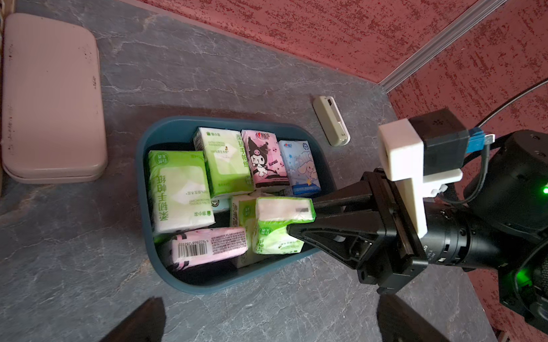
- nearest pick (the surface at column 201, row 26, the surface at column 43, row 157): The surface at column 43, row 157
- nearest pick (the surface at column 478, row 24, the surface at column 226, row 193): The surface at column 226, row 193
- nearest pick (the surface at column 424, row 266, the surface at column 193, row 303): The surface at column 424, row 266
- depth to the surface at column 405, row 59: 0.715 m
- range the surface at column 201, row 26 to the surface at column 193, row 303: 0.404 m
